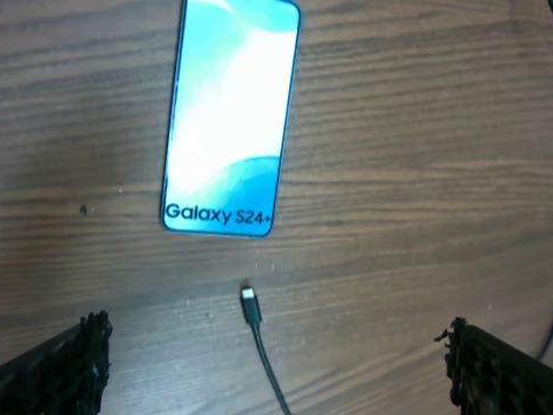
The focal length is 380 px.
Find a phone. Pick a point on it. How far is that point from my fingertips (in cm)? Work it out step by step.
Where the fingertips would meet: pixel (279, 340), depth ≈ 9.5 cm
Phone: pixel (240, 34), depth ≈ 23.4 cm
Forward = object depth - fingertip depth = 23.4 - 9.5 = 13.9 cm
Right of the fingertips ≈ -2.6 cm
Down from the fingertips ≈ -14.3 cm
Distance = √(forward² + right² + down²) = √(13.9² + (-2.6)² + (-14.3)²) = 20.1 cm
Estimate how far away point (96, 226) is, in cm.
23.1
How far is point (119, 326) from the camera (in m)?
0.245
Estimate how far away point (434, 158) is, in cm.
30.9
